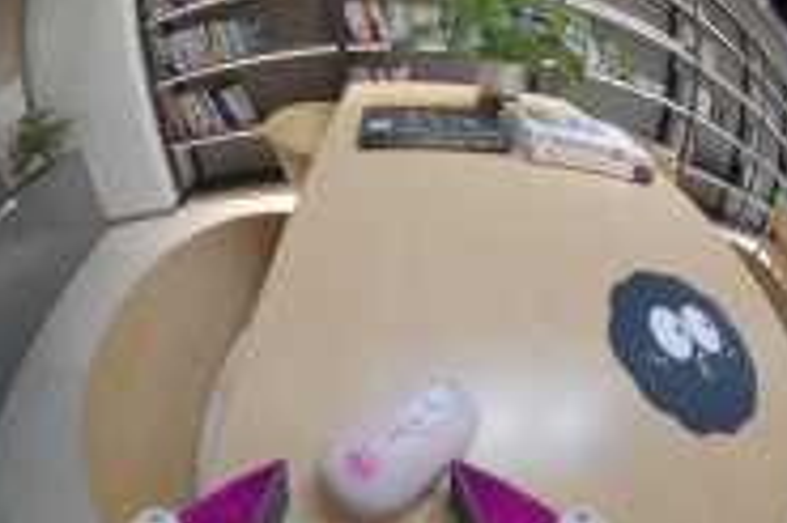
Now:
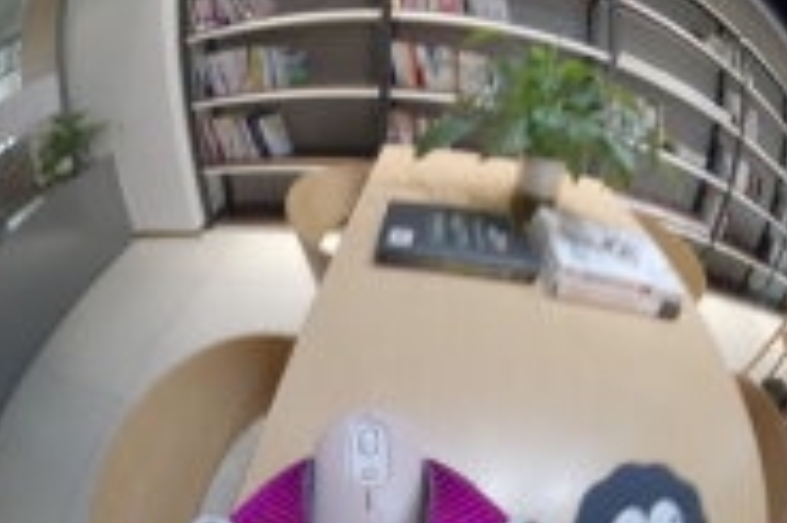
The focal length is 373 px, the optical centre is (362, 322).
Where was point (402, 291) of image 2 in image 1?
[388, 162]
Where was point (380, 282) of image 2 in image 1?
[366, 162]
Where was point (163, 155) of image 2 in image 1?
[131, 138]
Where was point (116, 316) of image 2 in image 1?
[100, 300]
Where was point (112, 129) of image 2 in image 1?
[79, 121]
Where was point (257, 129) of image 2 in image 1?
[221, 101]
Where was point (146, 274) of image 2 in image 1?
[125, 256]
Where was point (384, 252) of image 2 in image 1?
[367, 135]
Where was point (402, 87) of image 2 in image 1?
[358, 42]
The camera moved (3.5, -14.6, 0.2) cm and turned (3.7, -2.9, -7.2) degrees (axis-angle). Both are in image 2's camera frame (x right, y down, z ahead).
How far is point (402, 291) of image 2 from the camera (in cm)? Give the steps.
Match in image 1: (388, 162)
Lens distortion: too large to triangulate
Estimated depth: about 51.1 cm
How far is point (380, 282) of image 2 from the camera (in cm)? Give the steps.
Match in image 1: (366, 162)
Lens distortion: too large to triangulate
Estimated depth: about 52.5 cm
